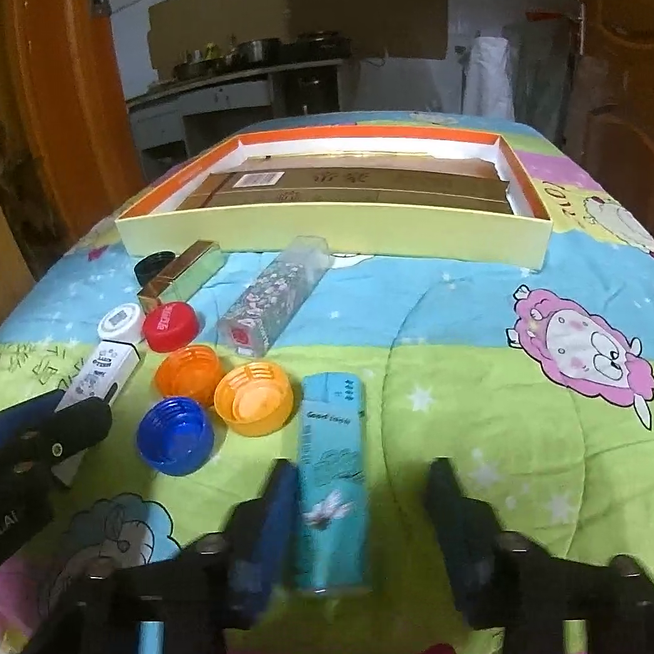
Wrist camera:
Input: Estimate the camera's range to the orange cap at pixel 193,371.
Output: Roughly 15.5 cm.
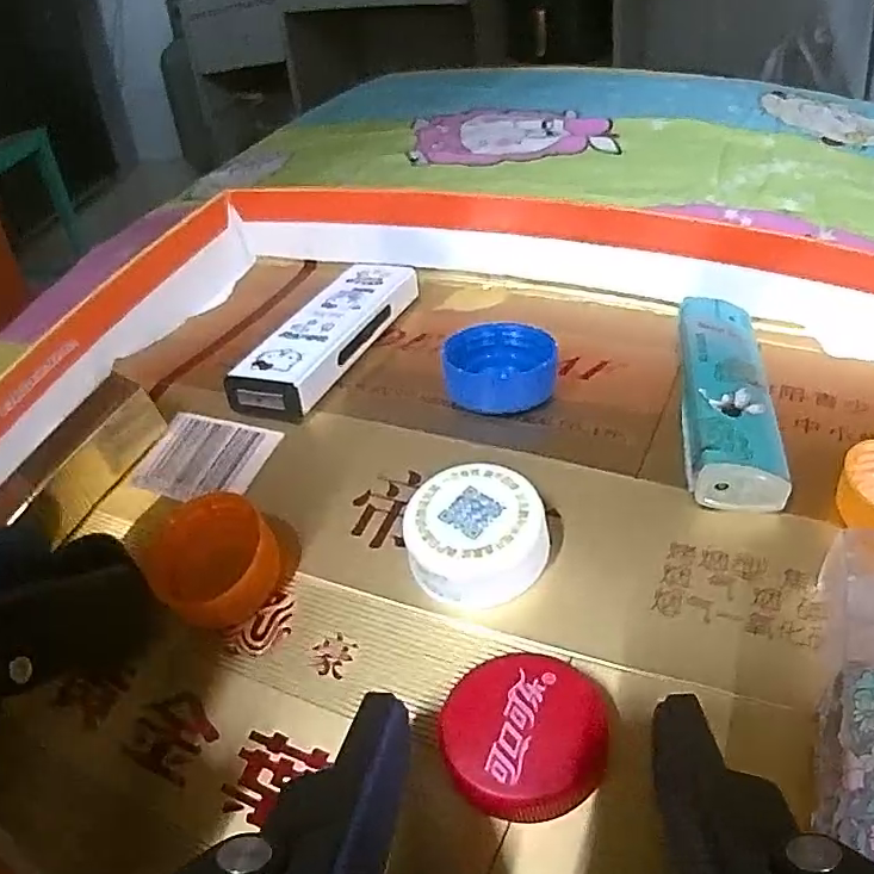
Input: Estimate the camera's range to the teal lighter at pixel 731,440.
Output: Roughly 16.1 cm.
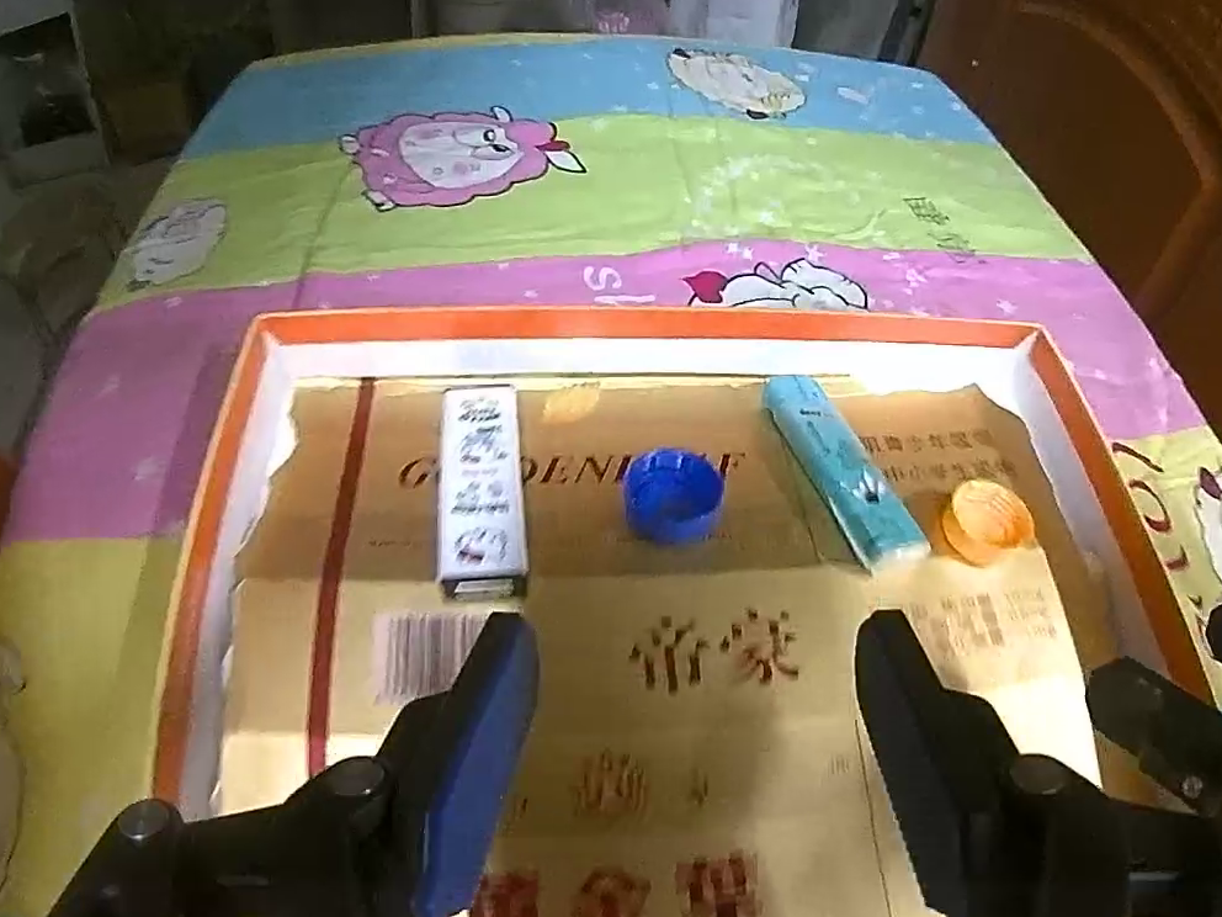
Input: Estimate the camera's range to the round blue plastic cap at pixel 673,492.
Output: Roughly 23.0 cm.
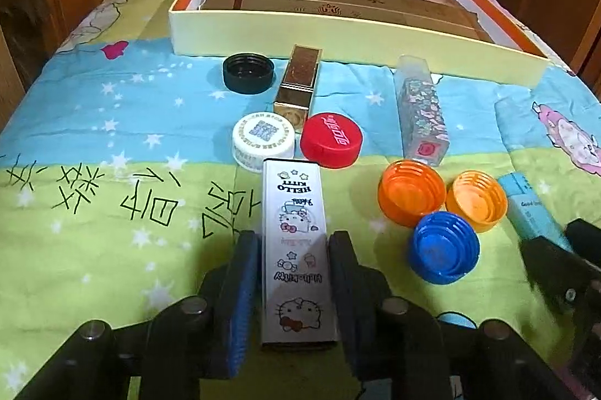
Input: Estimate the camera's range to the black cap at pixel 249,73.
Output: Roughly 19.0 cm.
